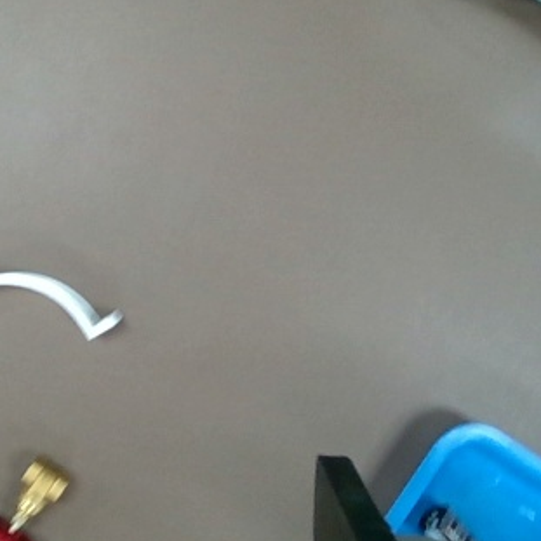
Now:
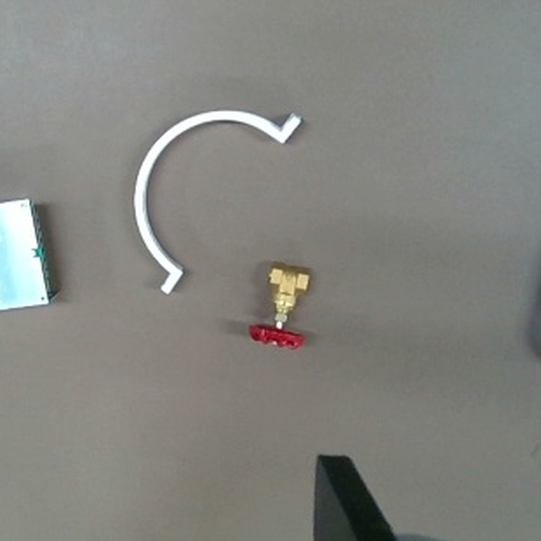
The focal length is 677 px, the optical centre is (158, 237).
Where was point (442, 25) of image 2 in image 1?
[293, 285]
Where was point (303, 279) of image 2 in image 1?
[59, 486]
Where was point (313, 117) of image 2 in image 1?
[134, 324]
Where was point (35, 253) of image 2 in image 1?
out of view
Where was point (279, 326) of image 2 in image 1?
[13, 528]
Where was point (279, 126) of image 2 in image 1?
[95, 319]
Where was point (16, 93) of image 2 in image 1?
out of view
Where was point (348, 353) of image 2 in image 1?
out of view
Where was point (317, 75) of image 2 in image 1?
[155, 283]
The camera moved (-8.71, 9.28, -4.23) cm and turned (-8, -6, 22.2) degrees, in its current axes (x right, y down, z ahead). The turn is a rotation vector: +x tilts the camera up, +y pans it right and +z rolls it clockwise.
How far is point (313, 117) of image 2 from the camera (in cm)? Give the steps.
In image 1: (134, 324)
Lens distortion: small
With the camera's turn undone = (134, 324) rotated by (8, 6, -22.2) degrees = (220, 220)
Disparity in y = 220 - 117 = 103 px
Pixels from centre = 220 - 237 = -17 px
Depth = (focal length · move down - pixels from centre · move ahead) / disparity = (677 · 9.28 - (-17) · (-4.23)) / 103 = (6282.56 - 71.91) / 103 = 6210.65 / 103 = 60.3 cm
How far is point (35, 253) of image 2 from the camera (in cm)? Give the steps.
In image 1: out of view, so can't triangulate
Depth by eye ≈ 61.9 cm
